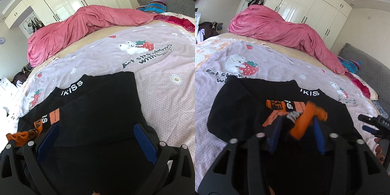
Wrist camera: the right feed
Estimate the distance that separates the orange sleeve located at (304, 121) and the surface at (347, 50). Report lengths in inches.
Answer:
Approximately 89.1 inches.
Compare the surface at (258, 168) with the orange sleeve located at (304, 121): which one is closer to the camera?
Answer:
The surface at (258, 168).
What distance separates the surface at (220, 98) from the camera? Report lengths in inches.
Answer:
Approximately 6.6 inches.
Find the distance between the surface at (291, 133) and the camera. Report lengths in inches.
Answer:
Approximately 4.2 inches.
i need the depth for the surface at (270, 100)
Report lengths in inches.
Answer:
Approximately 9.4 inches.
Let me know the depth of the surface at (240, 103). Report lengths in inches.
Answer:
Approximately 7.1 inches.
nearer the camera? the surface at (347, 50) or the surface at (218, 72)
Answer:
The surface at (218, 72).
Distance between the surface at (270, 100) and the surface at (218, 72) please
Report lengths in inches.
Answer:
Approximately 8.2 inches.
